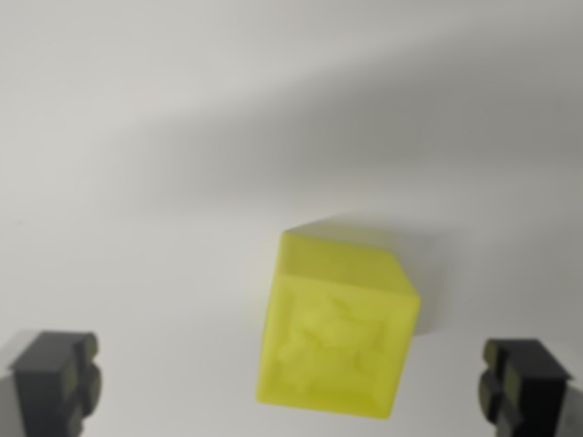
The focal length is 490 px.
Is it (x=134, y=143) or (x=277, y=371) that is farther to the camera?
(x=134, y=143)

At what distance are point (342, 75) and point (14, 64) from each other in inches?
5.50

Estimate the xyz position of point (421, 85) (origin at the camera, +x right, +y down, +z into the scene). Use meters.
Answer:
(0.056, -0.058, 0.212)

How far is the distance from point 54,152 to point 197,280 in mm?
87

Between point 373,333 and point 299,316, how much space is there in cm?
2.9

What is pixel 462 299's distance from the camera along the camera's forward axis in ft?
0.794

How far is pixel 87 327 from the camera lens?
246mm

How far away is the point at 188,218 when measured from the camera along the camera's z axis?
0.754 ft

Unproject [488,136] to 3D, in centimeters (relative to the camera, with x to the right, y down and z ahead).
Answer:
(8.8, -3.7, 21.8)

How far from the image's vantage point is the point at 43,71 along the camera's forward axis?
0.211 metres

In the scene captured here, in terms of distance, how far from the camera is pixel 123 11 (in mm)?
204

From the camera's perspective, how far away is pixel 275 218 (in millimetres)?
230

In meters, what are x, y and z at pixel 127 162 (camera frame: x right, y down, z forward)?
(-0.074, -0.026, 0.222)

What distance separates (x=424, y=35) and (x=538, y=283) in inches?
5.16

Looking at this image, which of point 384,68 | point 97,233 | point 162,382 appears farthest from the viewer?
point 162,382

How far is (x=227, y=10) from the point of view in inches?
8.01

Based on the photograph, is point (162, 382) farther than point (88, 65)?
Yes

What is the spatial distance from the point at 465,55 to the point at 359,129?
0.054 meters

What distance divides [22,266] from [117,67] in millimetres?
106

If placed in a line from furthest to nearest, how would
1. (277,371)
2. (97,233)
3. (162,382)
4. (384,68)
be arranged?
1. (162,382)
2. (97,233)
3. (384,68)
4. (277,371)

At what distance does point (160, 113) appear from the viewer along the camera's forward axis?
0.708 ft

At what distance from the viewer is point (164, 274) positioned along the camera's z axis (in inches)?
9.37
